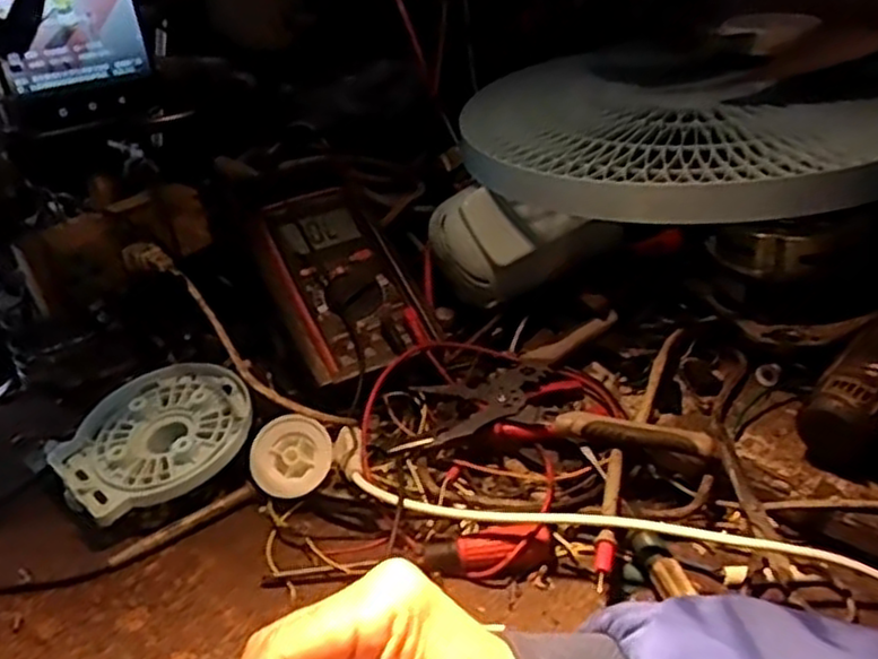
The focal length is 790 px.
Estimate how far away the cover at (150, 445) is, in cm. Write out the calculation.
Edge pixels: (63, 486), (249, 393)
Real size ~ 14.0 cm
Apparent size = sqrt((249 - 63)**2 + (486 - 393)**2) = 208 px
Distance from the camera = focal length * real size / apparent size = 790 * 14.0 / 208 = 53.2 cm
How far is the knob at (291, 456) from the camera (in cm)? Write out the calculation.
Edge pixels: (291, 414), (291, 499)
Real size ~ 5.7 cm
Apparent size = 499 - 414 = 85 px
Distance from the camera = focal length * real size / apparent size = 790 * 5.7 / 85 = 53.0 cm
